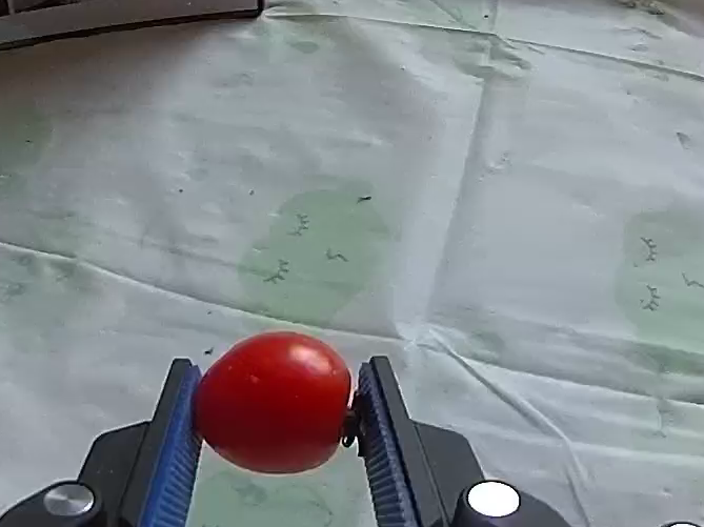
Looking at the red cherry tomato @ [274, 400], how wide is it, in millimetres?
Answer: 27 millimetres
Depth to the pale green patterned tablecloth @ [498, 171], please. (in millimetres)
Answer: 234 millimetres
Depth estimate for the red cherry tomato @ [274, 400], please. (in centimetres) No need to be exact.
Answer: 11 centimetres
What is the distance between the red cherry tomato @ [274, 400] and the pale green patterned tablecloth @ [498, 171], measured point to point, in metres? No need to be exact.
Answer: 0.16 metres
